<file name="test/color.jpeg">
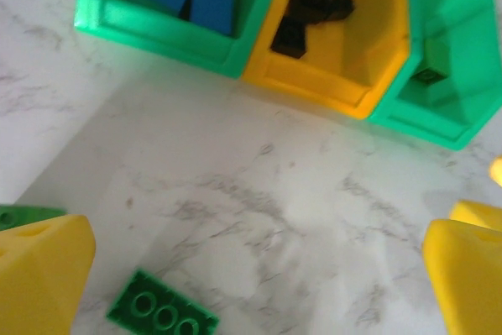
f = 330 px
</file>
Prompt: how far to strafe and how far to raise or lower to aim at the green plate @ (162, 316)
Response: Left 0.059 m; down 0.126 m.

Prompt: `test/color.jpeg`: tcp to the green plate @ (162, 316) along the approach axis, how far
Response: 0.050 m.

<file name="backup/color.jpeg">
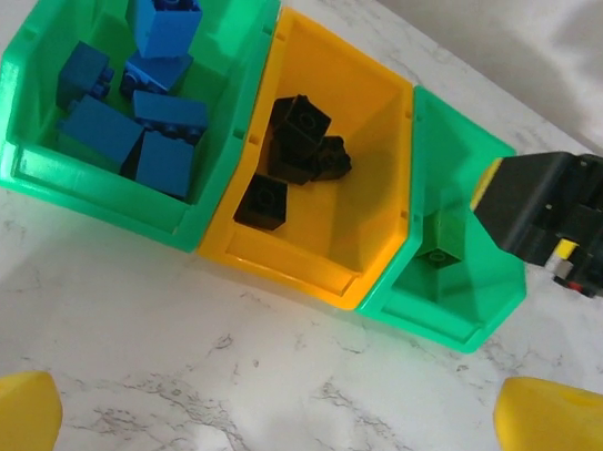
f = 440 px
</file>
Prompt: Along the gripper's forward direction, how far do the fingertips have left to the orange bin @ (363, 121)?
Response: 0.311 m.

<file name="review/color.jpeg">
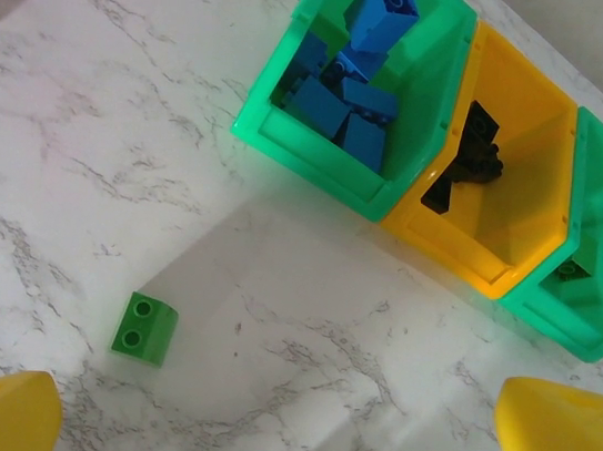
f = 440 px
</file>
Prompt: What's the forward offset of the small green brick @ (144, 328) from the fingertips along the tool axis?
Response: 0.106 m.

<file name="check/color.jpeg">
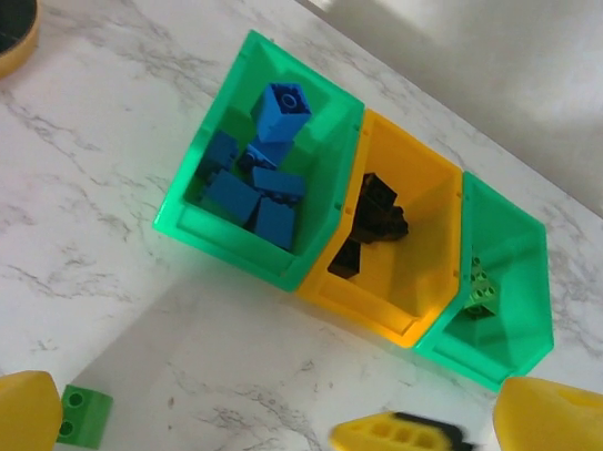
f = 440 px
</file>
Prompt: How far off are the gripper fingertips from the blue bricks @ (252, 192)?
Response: 0.274 m.

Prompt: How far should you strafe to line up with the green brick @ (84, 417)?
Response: Left 0.111 m.

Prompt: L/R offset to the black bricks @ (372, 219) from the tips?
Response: Right 0.086 m.

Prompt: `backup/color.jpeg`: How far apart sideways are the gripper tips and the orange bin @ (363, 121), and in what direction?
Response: Right 0.070 m.

